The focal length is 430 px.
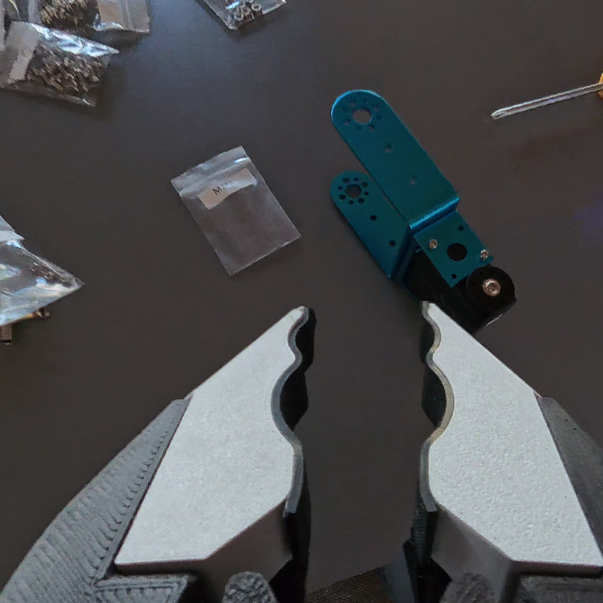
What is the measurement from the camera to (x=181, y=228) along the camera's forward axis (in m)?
0.239

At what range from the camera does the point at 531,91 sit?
0.841ft

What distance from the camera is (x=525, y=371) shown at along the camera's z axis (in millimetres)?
198

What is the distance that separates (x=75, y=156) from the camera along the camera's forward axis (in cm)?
25.7

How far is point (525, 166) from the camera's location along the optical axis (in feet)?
0.782

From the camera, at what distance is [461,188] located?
23.7cm

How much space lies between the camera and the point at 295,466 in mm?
77

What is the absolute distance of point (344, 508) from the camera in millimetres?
184
